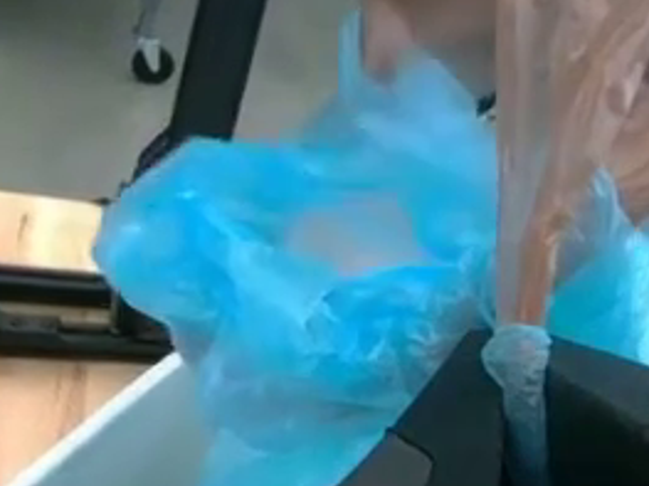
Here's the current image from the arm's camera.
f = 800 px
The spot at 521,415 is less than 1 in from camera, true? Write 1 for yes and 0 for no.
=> 0
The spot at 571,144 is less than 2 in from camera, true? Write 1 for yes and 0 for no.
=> 0
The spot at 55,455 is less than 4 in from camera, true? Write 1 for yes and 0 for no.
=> 0
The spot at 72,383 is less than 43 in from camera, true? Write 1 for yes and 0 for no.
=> 1
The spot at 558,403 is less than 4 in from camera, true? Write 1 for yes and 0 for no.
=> 1
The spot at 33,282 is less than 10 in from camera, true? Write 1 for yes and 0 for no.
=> 0
